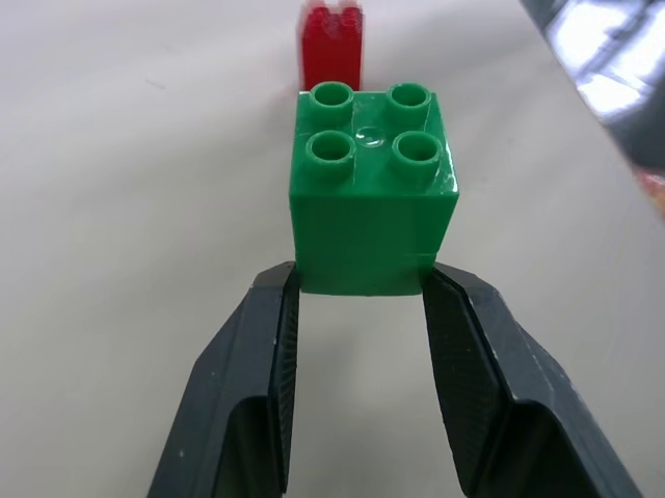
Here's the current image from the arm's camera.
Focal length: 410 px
- Depth to point x=286, y=469, please. Answer in cm.
- approx. 7.0 cm
- i need the depth for the green cube at x=372, y=187
Answer in cm.
- approx. 7.7 cm
- What distance separates point x=379, y=279 from point x=303, y=279 in cm?
- approx. 1.7 cm
